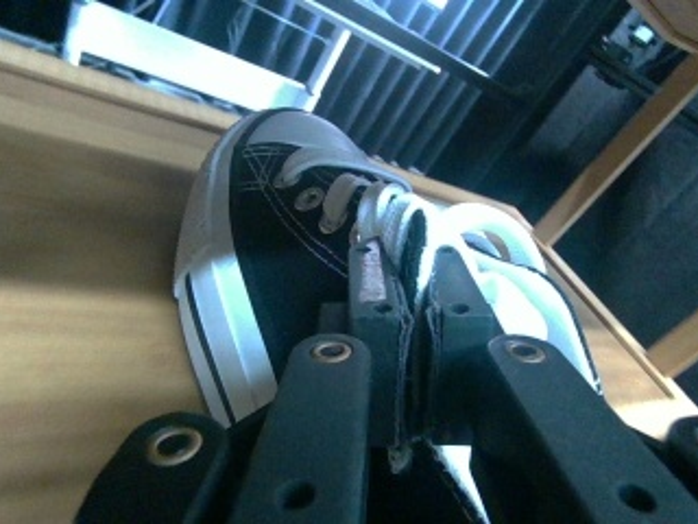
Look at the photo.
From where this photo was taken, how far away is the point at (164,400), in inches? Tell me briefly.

Looks like 5.1 in.

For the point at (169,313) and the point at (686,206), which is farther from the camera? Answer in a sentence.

The point at (686,206) is deeper.

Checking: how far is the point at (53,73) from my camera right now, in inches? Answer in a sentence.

It's roughly 8.4 in from the lens.

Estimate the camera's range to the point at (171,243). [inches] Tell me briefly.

6.9 in, roughly.

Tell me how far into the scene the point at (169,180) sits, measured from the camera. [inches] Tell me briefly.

Estimated at 8.1 in.

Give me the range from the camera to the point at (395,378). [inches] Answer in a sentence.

It's about 3.2 in away.

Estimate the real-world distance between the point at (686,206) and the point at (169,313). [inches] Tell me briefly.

Somewhere around 52.8 in.

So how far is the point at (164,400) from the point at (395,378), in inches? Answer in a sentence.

It comes to 3.1 in.

